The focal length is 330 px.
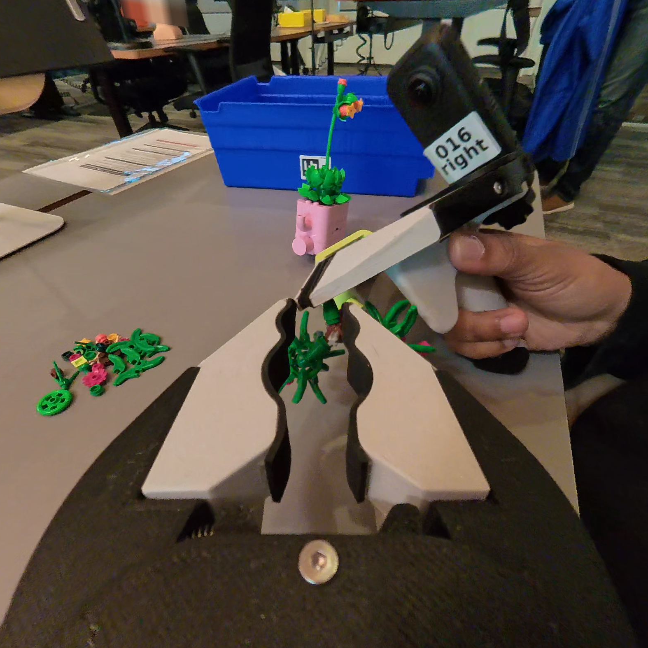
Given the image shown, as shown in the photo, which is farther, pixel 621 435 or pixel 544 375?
pixel 544 375

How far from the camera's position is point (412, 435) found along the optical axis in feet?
0.243

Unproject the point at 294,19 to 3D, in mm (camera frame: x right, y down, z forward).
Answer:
(-298, -3027, 3429)

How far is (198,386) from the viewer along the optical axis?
0.286 feet

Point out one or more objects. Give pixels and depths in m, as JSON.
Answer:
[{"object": "blue bin", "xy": [271, 141], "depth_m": 0.422}, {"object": "laminated sheet", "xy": [121, 158], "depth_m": 0.582}, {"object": "pink toy pot", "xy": [320, 227], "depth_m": 0.306}]

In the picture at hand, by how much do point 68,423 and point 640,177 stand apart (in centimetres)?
321.2

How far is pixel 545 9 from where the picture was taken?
3.951 m

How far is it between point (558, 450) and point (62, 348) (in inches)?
13.47

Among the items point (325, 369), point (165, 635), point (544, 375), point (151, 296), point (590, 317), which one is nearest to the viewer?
point (165, 635)

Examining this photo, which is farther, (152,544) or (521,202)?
(521,202)

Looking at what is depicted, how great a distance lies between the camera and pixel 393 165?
41.6cm

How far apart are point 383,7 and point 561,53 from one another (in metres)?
0.687

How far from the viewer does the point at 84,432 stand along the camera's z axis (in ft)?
0.653

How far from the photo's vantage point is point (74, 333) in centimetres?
26.3

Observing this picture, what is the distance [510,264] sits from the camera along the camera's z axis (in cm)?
17.3

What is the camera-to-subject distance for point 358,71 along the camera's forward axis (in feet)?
16.150

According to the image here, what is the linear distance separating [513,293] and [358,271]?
11.5 centimetres

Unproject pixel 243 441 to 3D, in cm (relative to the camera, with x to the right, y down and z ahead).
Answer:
(-1.8, 2.6, 7.2)
